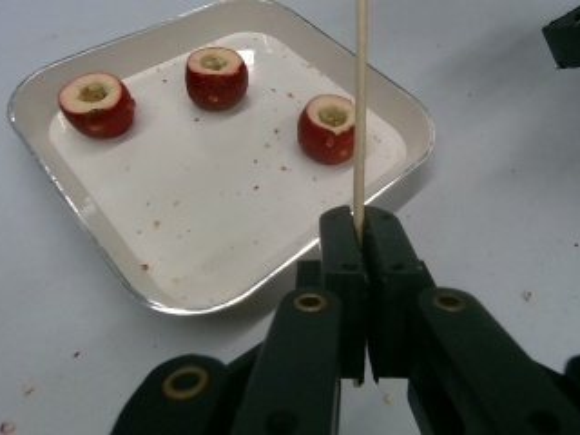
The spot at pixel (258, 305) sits 6 in from the camera.
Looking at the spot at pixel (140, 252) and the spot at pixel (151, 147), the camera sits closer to the spot at pixel (140, 252).
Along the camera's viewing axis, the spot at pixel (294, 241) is 6 in out.
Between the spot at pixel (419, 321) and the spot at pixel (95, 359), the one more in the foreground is the spot at pixel (419, 321).
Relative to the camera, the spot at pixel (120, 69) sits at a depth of 8 in.
